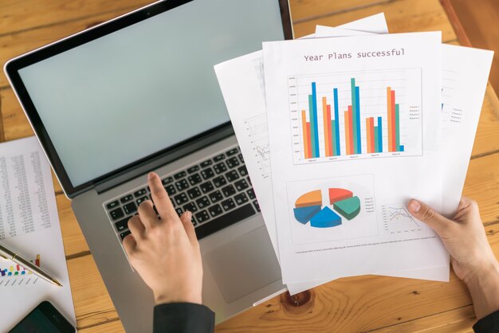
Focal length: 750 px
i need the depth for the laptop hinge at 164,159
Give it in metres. 1.052 metres
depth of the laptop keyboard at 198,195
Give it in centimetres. 103.7 centimetres
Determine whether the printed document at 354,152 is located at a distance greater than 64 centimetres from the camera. yep
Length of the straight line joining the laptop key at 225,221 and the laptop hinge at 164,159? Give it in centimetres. 12.3 centimetres
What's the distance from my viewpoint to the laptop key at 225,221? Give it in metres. 1.033 metres
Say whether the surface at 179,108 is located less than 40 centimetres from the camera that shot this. nope
